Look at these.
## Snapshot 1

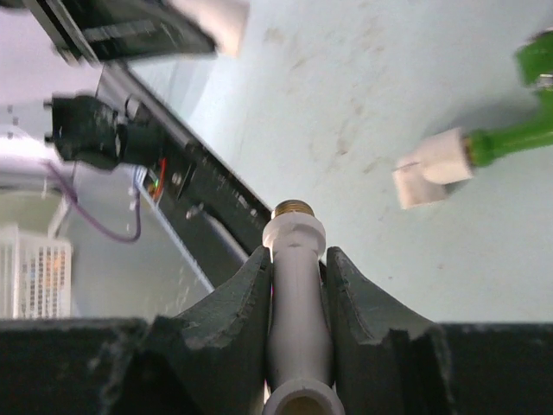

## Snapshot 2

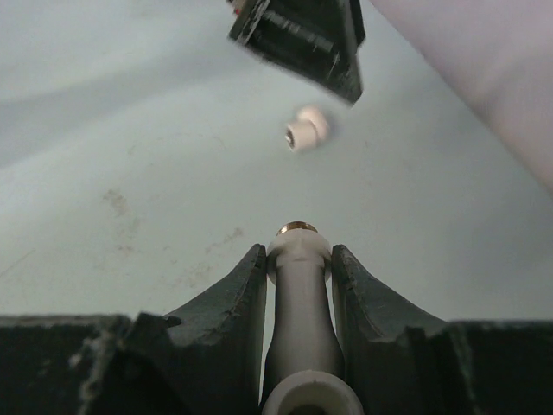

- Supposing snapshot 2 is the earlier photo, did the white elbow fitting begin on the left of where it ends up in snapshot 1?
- Yes.
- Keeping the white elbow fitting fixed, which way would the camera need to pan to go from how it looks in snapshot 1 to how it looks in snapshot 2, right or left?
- Right.
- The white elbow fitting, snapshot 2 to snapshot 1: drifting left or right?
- Right.
